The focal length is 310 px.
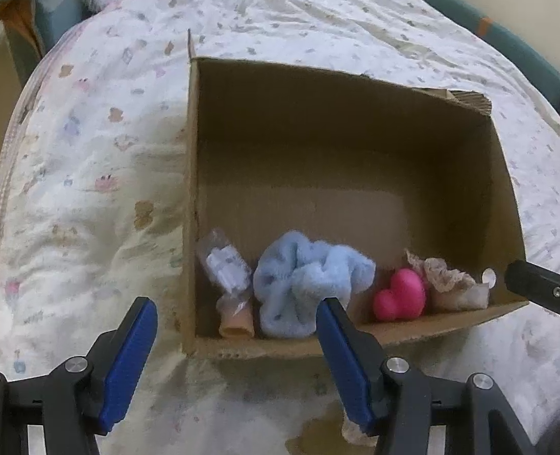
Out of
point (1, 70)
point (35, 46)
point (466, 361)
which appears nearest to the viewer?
point (466, 361)

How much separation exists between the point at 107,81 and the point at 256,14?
551 millimetres

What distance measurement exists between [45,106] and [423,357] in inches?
18.71

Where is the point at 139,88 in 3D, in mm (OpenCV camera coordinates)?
(-193, -198, 379)

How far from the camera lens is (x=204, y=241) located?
22.8 cm

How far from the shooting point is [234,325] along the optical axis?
201mm

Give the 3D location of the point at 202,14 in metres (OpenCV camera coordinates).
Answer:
(-0.168, -0.509, 0.607)

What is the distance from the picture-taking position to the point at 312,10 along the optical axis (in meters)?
0.73

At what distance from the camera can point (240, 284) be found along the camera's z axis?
0.23 metres

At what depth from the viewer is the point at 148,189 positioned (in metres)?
0.28

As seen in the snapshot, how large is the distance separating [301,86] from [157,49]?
1.130 feet

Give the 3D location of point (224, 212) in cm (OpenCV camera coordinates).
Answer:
(-4.7, -1.3, 26.4)

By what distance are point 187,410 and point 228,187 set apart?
0.18m

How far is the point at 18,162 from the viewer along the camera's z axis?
240mm

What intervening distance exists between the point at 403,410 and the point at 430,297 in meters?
0.24

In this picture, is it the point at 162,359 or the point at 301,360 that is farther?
the point at 301,360

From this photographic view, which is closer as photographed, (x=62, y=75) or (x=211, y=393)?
(x=211, y=393)

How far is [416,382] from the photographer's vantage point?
7.1cm

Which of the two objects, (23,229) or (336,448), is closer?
(336,448)

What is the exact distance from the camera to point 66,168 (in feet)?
0.85

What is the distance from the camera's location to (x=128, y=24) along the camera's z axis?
1.368 ft

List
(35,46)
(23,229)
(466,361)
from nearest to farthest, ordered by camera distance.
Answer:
(23,229) < (466,361) < (35,46)

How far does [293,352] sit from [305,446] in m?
0.10
